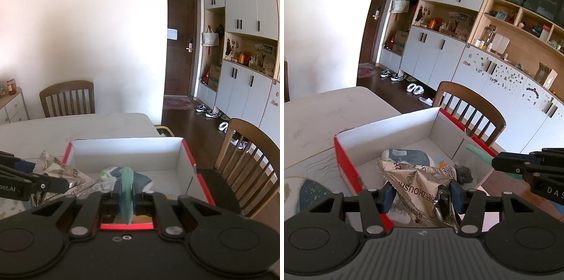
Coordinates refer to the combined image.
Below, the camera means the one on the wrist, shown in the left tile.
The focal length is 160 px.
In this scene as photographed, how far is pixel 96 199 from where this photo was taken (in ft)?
0.274

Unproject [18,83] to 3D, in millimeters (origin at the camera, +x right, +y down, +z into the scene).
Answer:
(-1064, -520, 1065)

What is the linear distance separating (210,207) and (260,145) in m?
0.766

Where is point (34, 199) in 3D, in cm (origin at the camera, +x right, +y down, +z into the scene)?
(-12.0, 6.8, 14.6)

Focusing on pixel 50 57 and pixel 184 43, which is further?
pixel 184 43

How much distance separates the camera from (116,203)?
91 mm

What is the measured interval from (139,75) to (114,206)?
1315 mm

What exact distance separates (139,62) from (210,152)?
4.121ft

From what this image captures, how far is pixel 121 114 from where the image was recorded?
714mm

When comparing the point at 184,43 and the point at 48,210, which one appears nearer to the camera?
the point at 48,210

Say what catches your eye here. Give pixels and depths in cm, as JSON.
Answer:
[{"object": "wrapper", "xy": [60, 172], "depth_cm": 18.7}]

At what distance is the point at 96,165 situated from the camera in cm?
41.1

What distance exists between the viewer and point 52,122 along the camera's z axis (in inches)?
25.89

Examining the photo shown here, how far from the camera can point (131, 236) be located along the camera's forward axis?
53 millimetres

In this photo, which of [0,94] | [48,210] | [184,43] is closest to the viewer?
[48,210]

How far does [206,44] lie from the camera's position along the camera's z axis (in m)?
2.318

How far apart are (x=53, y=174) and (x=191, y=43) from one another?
3185mm

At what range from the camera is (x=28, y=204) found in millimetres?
313
